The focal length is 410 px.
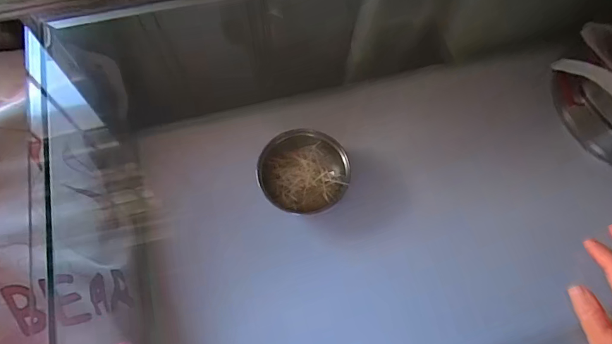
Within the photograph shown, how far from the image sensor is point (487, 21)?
87.4cm

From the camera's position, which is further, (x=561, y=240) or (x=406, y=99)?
(x=406, y=99)

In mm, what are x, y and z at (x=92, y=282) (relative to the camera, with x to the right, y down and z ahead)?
(-260, 135, 504)

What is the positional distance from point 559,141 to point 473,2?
335mm

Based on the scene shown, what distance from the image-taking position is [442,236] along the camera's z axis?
3.087ft

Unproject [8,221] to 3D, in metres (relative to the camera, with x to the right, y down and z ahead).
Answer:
(-0.355, 0.058, 0.493)

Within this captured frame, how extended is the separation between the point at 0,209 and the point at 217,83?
531mm

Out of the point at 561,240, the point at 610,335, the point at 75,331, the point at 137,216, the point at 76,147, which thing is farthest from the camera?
the point at 561,240

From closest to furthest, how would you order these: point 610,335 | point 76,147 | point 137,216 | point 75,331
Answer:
1. point 610,335
2. point 75,331
3. point 76,147
4. point 137,216

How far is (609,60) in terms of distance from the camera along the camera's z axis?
1.982 ft

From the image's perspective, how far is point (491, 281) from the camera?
2.897ft

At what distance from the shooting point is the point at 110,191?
67.7 cm

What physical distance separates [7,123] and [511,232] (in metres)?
0.900

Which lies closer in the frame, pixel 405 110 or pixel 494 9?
pixel 494 9

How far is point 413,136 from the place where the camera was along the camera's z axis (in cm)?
100.6

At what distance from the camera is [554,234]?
84.2 centimetres

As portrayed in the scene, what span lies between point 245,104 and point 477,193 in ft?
1.907

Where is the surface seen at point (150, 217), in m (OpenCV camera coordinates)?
(-0.263, 0.078, 0.698)

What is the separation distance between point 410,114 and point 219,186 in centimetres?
49.6

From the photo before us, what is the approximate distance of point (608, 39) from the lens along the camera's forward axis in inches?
23.37

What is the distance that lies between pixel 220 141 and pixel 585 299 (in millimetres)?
681

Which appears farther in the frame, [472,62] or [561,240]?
[472,62]

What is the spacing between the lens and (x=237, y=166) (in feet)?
2.723
